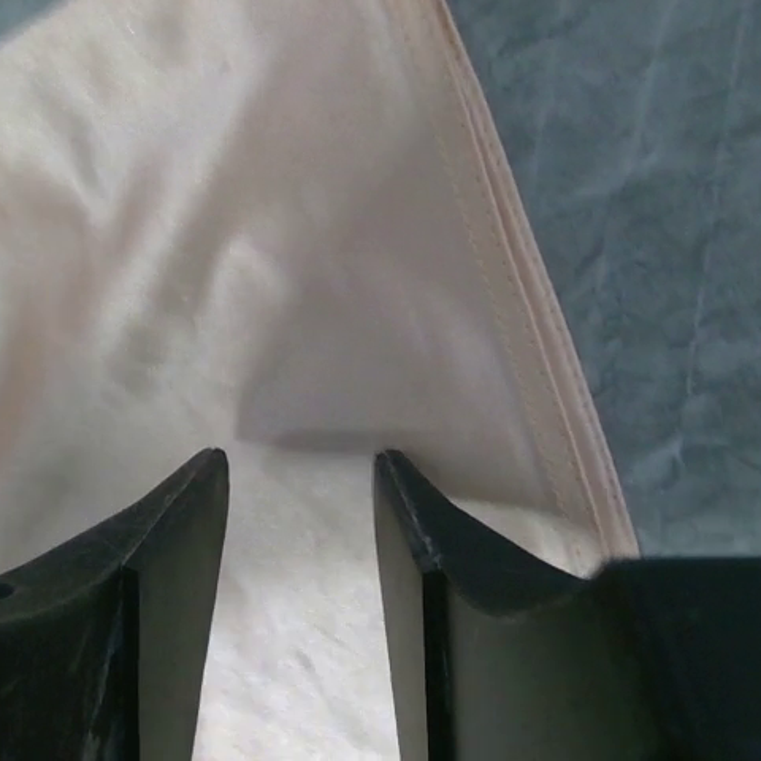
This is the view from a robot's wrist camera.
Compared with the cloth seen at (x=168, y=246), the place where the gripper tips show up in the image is lower.
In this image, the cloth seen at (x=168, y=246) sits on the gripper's left.
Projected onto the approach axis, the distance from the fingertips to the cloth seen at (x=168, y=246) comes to 3.9 cm.
